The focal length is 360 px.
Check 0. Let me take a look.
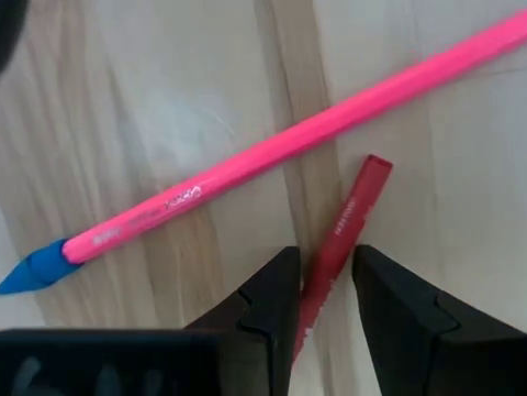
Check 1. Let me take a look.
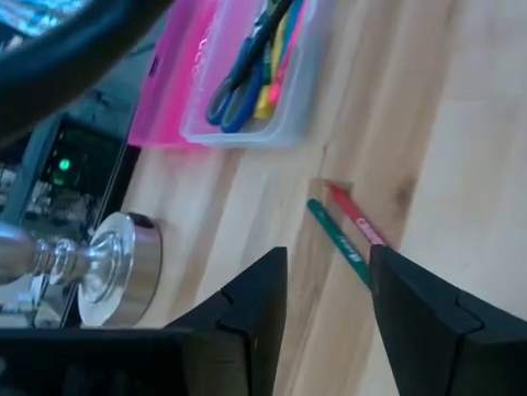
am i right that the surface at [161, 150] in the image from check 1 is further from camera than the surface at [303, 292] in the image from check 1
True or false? true
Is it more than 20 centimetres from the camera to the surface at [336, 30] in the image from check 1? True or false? true
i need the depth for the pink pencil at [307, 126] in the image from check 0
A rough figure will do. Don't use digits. eight centimetres
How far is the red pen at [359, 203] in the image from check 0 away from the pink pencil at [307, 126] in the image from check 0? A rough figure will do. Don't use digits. two centimetres
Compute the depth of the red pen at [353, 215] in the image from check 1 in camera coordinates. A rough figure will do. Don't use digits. twenty-three centimetres
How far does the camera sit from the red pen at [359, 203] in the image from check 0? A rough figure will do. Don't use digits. nine centimetres
